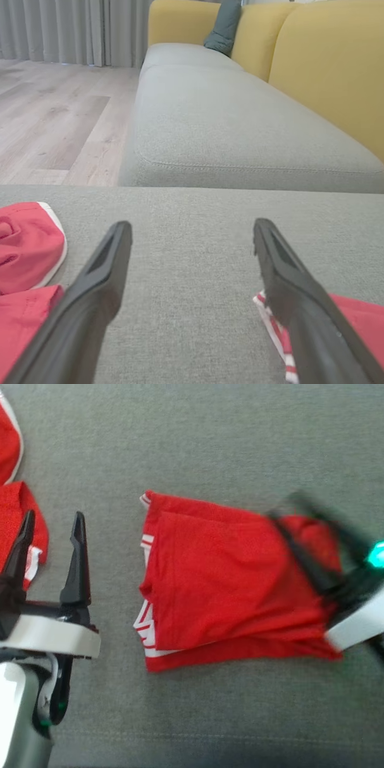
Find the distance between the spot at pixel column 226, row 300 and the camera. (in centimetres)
23.9 centimeters.
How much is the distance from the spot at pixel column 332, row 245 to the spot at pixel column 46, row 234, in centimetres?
27.6 centimeters.
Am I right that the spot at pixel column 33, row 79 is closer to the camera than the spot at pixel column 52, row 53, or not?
Yep.
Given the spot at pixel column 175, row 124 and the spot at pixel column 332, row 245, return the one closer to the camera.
The spot at pixel column 332, row 245.
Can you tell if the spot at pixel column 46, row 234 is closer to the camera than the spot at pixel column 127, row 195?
Yep.
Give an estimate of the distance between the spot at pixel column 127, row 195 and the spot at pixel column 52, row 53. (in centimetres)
363.1 centimeters.
